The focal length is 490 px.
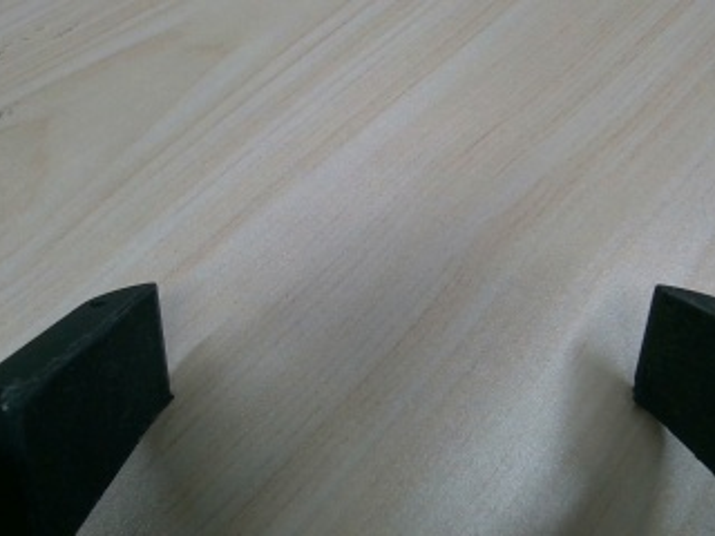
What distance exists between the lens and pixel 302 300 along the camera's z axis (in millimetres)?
108

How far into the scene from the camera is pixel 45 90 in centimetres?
13.5

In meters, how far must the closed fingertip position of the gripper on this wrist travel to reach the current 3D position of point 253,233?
0.038

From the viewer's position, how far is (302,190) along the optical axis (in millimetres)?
120

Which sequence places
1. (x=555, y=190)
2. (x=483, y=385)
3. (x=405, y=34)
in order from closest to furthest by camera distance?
(x=483, y=385) → (x=555, y=190) → (x=405, y=34)

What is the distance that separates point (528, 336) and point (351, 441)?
0.044 metres

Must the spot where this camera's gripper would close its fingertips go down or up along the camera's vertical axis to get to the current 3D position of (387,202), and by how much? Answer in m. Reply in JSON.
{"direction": "up", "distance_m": 0.024}

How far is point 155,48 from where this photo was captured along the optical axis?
0.143 metres

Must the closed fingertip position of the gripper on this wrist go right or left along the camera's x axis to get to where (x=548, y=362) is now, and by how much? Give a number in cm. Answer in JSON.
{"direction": "right", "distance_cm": 3.1}

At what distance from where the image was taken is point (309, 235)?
11.5 centimetres

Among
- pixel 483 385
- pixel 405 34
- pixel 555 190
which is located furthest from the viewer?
pixel 405 34

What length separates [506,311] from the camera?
0.107 m

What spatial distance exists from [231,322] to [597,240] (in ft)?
0.285

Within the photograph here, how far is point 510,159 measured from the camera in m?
0.125

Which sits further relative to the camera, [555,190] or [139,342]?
[555,190]

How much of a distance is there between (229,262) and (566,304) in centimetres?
7.7

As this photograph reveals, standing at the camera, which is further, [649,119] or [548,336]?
[649,119]

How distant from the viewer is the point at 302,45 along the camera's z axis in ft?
0.471

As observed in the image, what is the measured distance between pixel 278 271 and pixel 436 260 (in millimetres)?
36

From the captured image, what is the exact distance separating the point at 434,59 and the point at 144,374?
0.380 feet

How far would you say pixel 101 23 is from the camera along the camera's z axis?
0.147 metres

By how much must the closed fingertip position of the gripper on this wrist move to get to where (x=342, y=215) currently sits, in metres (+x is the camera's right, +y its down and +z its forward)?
(-0.013, -0.020, 0.004)

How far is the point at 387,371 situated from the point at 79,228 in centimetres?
8.0

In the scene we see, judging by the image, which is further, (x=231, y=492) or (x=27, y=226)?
(x=27, y=226)

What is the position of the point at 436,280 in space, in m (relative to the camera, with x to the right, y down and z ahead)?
(0.018, 0.003, 0.110)

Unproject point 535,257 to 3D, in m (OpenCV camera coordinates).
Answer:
(0.041, -0.002, 0.113)

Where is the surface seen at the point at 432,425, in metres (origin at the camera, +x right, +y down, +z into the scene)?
(0.015, 0.031, 0.096)
